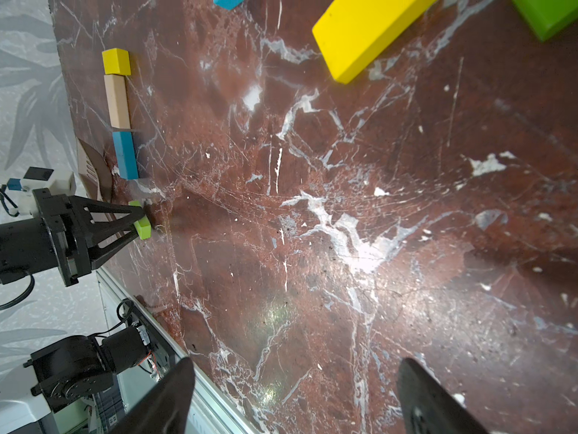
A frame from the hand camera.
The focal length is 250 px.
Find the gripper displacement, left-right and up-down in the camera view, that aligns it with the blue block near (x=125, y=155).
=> 23.5cm to the left, 1.4cm up
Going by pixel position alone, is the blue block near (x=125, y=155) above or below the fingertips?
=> Above
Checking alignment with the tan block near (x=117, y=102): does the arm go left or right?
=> Left
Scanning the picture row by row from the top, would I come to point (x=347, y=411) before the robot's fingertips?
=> No
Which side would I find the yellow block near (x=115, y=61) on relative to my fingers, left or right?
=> Left
